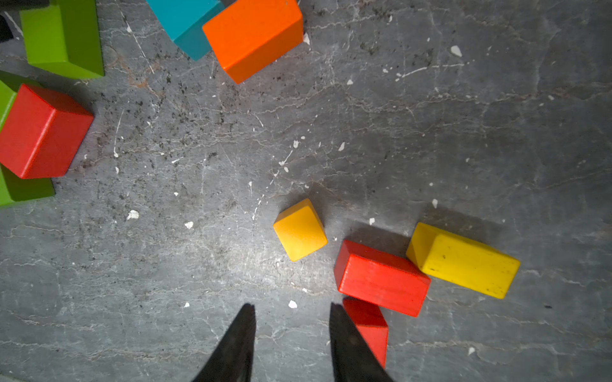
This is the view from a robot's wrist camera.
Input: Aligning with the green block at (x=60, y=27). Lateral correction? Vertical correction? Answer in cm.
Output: left 15.8 centimetres, then up 11.6 centimetres
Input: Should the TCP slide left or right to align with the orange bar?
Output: left
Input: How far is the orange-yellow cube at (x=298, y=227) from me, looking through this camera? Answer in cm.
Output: 15.0 centimetres
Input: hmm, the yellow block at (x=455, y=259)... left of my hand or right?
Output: right
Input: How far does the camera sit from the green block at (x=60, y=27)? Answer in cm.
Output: 14.1 centimetres
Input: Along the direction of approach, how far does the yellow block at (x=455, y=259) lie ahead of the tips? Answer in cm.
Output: 5.1 centimetres
